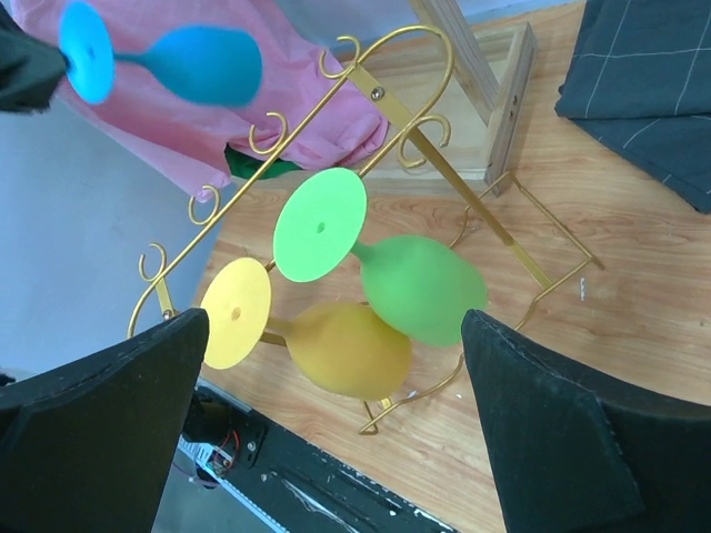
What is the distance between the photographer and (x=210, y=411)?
2.250ft

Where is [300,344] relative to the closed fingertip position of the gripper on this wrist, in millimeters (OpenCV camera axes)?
(-32, 41, 175)

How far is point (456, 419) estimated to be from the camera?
511 mm

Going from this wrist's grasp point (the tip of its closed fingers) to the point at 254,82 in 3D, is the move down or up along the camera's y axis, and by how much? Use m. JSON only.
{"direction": "up", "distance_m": 0.215}

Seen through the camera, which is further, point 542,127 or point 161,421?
point 542,127

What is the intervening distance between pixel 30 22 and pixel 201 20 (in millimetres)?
237

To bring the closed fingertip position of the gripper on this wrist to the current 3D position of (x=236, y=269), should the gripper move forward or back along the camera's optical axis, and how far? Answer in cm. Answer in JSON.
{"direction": "forward", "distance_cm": 14.8}

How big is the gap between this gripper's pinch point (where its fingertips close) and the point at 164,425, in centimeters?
6.0

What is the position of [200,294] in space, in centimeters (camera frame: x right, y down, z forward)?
(-32.3, 6.7, 91.8)

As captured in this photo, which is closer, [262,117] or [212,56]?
[212,56]

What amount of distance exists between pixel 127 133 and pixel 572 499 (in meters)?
0.63

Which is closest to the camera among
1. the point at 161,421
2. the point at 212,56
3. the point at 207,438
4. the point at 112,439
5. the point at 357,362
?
the point at 112,439

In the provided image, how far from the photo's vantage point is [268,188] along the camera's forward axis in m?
0.88

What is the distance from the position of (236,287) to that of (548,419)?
0.778 ft

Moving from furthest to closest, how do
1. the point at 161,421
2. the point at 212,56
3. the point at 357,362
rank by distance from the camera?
the point at 212,56, the point at 357,362, the point at 161,421

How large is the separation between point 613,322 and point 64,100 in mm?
684

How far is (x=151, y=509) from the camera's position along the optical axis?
0.360ft

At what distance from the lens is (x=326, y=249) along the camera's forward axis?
0.25 metres

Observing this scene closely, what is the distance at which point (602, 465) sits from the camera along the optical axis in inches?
2.69

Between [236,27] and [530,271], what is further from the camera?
[236,27]

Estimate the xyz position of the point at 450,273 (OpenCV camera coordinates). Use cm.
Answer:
(7.3, 0.8, 32.0)

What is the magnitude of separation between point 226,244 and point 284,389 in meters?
0.37

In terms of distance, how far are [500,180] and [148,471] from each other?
53.3 centimetres

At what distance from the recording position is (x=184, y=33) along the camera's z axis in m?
0.41

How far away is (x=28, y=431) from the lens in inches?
2.66

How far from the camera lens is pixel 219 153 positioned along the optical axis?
2.225ft

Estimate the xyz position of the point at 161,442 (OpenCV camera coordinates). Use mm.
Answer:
(-51, 48, 115)
